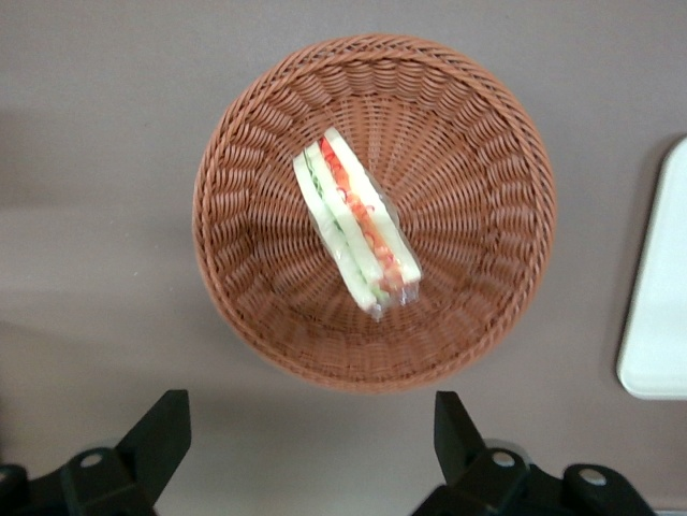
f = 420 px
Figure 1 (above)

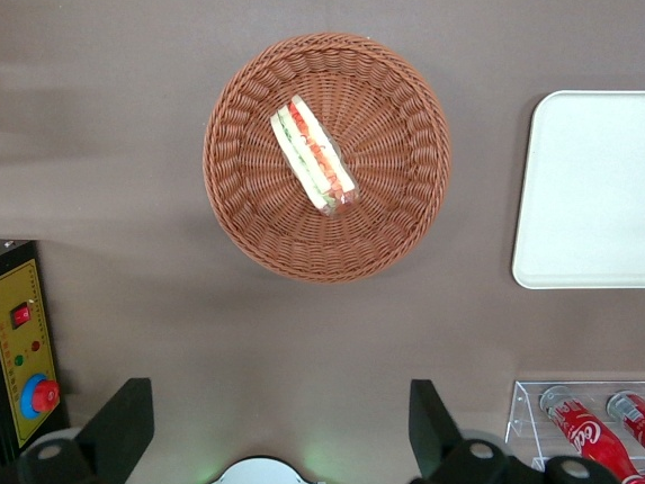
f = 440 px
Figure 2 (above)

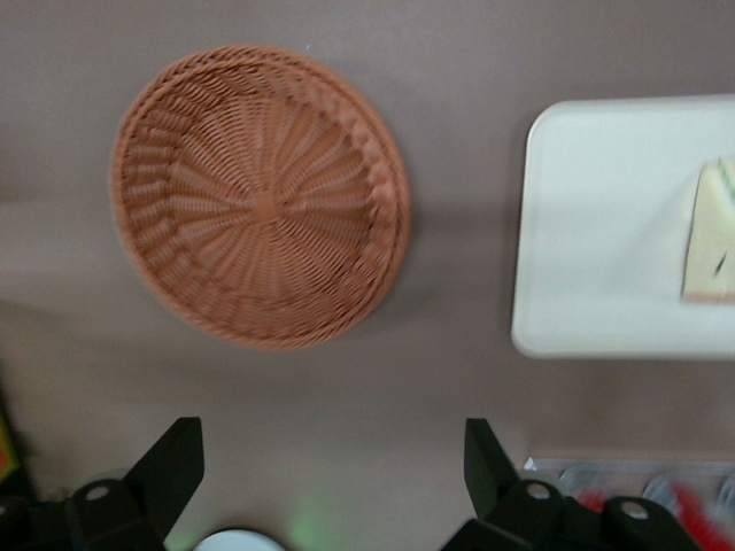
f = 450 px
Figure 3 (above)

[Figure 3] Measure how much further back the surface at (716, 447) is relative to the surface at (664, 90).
12.6 centimeters

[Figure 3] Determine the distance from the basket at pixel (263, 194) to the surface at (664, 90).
40.0 centimeters

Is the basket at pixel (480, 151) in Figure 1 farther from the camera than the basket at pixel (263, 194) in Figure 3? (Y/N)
N

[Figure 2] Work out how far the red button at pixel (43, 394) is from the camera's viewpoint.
59.4 centimeters

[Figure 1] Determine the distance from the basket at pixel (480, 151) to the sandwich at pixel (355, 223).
14.4 centimeters

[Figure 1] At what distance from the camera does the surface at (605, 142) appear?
37.1 centimeters

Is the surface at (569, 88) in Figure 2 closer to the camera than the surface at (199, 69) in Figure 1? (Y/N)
N

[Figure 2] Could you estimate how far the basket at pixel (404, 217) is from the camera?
56.1 centimeters

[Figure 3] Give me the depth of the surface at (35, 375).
58.1 centimeters

